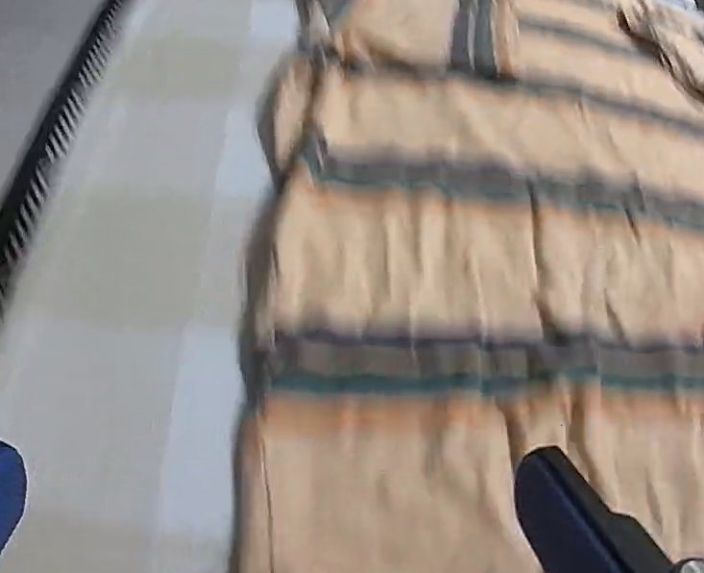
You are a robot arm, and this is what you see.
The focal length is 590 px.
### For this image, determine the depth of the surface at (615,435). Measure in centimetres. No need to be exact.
It's about 23 centimetres away.

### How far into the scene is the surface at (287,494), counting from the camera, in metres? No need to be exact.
The surface at (287,494) sits about 0.20 metres away.

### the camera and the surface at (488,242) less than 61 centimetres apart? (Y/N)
Y

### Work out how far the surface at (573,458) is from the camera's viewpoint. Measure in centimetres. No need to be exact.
Roughly 22 centimetres.

